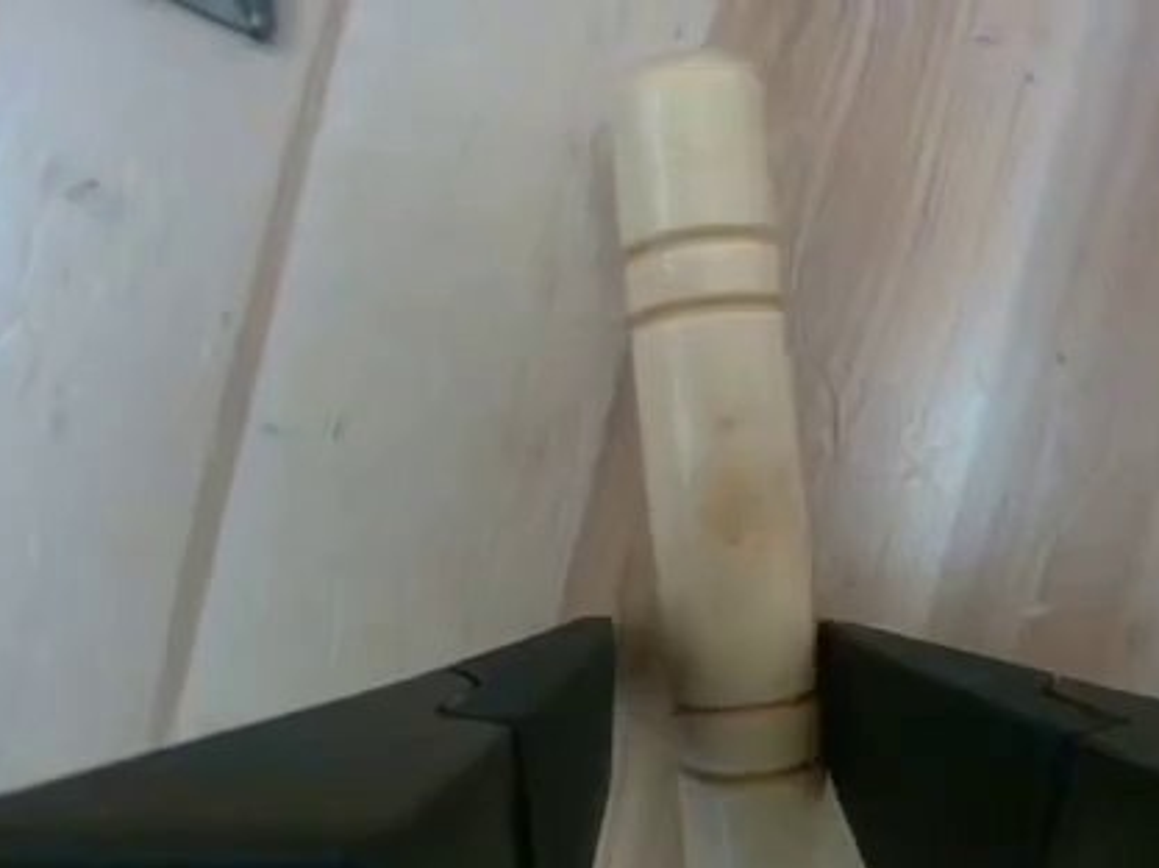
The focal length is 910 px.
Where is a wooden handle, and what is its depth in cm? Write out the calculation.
Pixel: (724, 474)
Opposite edges: (650, 538), (808, 522)
Apparent size = √((808 - 650)² + (538 - 522)²) = 159 px
True size ≈ 1.6 cm
Distance = focal length · true size / apparent size = 910 · 1.6 / 159 = 9.2 cm
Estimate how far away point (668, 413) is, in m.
0.093
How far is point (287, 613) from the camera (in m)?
0.108
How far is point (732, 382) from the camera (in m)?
0.091
